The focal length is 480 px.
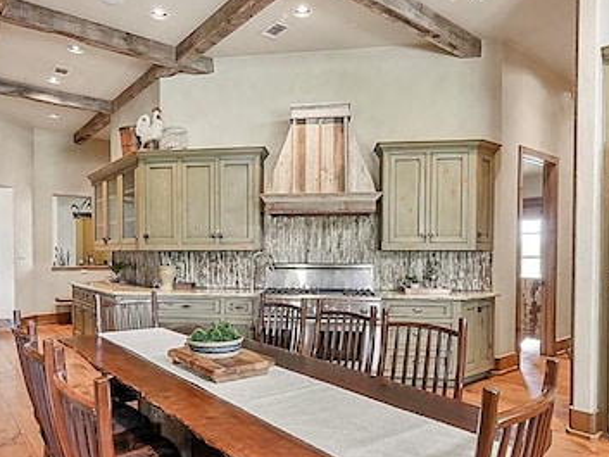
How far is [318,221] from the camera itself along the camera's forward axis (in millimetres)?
5051

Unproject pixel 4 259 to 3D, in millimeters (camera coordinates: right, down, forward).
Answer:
(-4826, 503, 7199)

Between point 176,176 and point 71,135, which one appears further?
point 71,135

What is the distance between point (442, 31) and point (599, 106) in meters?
1.67

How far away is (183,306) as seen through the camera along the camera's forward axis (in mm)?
4515

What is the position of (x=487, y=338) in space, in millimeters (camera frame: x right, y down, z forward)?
(1712, 1070, 4685)

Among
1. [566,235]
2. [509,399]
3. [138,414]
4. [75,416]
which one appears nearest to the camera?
[75,416]

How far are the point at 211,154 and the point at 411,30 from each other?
219cm

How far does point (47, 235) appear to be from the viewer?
296 inches

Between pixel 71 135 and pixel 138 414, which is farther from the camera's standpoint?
pixel 71 135

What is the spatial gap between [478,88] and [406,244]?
175 centimetres

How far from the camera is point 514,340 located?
5.24 m

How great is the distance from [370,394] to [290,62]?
4.27 meters

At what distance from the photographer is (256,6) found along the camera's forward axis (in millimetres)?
3892

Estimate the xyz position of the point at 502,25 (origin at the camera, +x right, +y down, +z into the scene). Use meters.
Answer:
(1.79, -1.85, 4.74)

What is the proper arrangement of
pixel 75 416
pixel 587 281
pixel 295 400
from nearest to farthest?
pixel 75 416 → pixel 295 400 → pixel 587 281

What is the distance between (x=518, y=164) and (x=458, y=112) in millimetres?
860

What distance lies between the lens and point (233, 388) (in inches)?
66.8

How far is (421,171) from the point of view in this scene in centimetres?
470

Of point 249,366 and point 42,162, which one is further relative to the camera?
point 42,162

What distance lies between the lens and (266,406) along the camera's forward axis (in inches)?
60.1

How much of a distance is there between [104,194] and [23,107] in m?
1.92

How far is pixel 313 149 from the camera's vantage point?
473cm
